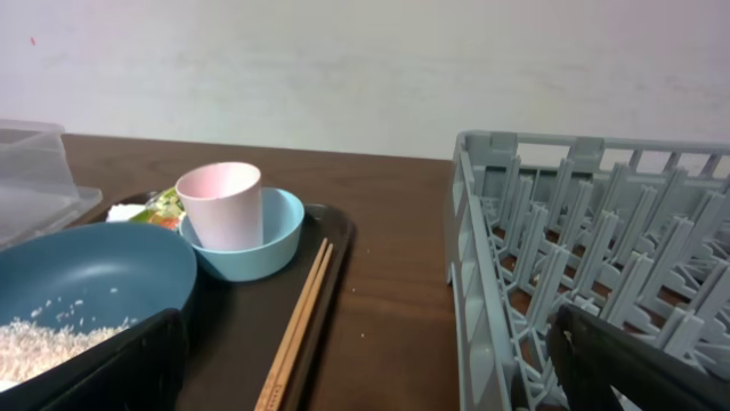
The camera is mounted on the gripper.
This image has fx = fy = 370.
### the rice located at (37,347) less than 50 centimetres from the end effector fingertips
Yes.

